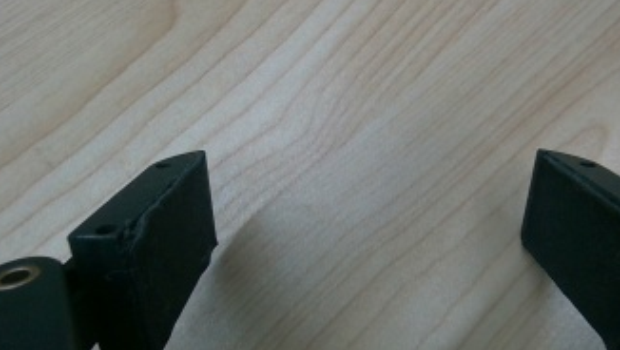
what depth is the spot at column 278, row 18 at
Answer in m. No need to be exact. approx. 0.14 m
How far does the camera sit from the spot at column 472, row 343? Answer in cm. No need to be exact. approx. 9 cm
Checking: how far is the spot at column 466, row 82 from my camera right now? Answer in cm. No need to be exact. approx. 12 cm
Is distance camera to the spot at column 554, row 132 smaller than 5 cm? no
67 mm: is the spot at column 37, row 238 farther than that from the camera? yes
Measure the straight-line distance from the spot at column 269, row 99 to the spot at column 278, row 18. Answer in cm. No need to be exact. approx. 3 cm
